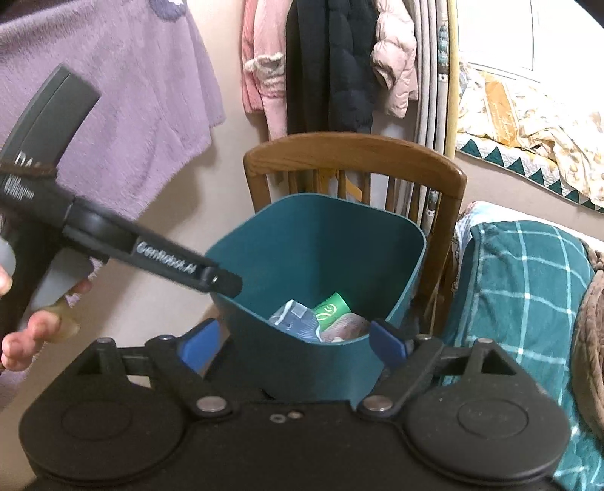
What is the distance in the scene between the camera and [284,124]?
1.06 metres

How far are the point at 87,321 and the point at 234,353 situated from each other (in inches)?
17.42

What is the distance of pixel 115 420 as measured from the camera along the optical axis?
0.140 ft

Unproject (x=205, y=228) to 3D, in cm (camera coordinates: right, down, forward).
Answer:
(-34.4, -10.8, 101.1)

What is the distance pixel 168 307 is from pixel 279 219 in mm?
691

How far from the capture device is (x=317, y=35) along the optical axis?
67.1 cm

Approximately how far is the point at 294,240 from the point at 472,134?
1290 mm

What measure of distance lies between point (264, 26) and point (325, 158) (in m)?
0.73

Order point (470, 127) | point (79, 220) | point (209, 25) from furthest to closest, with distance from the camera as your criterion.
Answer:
point (470, 127) → point (209, 25) → point (79, 220)

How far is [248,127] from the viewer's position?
1.10m

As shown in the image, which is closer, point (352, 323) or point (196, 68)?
point (352, 323)

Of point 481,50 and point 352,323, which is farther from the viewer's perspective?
point 481,50

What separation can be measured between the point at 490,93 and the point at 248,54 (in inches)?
53.03

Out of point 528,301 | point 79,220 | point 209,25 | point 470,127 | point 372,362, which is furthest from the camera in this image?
point 470,127

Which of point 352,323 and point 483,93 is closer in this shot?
point 352,323

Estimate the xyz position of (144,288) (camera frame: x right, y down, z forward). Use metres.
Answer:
(-0.481, 0.098, 0.787)

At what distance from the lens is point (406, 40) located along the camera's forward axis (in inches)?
28.38

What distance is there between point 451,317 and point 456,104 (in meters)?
0.98

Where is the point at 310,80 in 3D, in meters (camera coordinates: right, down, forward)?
(0.043, -0.571, 0.778)

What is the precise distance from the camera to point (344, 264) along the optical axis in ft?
1.48

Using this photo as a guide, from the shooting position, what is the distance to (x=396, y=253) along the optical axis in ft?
1.23

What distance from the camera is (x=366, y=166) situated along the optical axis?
518mm

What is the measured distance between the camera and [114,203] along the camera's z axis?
497 mm
